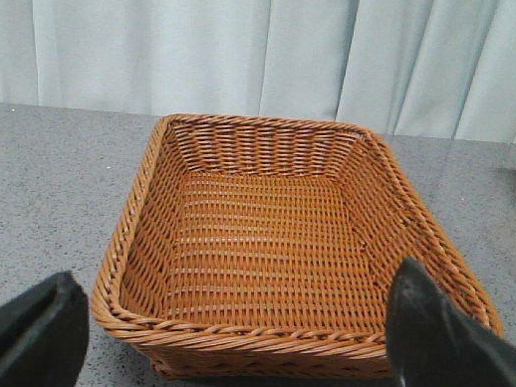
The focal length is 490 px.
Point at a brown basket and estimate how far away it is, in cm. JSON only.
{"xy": [263, 236], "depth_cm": 44.6}
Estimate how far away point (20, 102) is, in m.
0.694
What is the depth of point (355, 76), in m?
0.682
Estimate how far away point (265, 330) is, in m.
0.263
